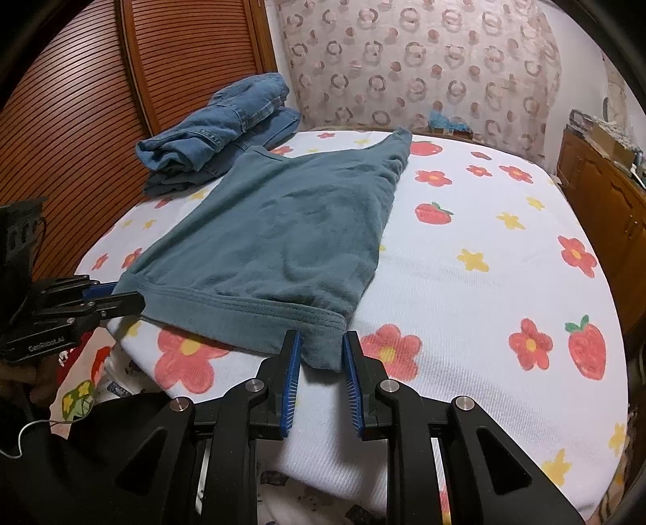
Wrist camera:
Input: Please compute the straight-line distance between the spot at pixel (426, 195) and the bedspread @ (464, 283). (Unit: inches) Digits only.
Output: 4.3
Input: Which is the closer of the two, the bedspread @ (464, 283) or the spot at pixel (379, 124)?
Output: bedspread @ (464, 283)
Input: What is the depth value of the spot at pixel (368, 238) in inches? Digits only.
Output: 6.6
Input: Along the viewing direction, how far away is the spot at pixel (348, 473) in inches? Digits only.
Output: 3.4
